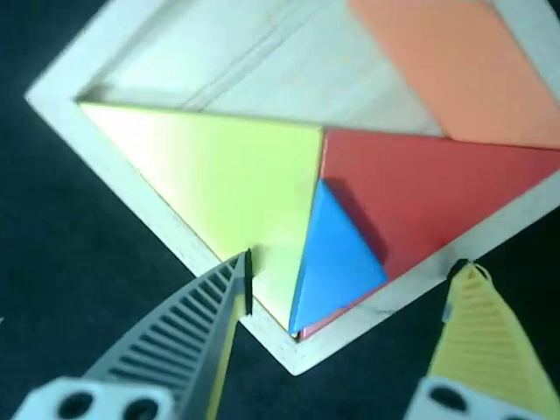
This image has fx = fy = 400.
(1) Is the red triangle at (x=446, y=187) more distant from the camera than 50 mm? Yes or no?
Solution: yes
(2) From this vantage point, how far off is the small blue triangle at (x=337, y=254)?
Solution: 12.6 cm
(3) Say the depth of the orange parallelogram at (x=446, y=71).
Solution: 11.0 cm
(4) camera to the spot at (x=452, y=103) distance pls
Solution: 11.3 cm
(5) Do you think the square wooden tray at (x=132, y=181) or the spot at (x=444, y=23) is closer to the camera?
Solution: the spot at (x=444, y=23)
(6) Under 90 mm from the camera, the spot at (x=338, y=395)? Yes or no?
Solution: no
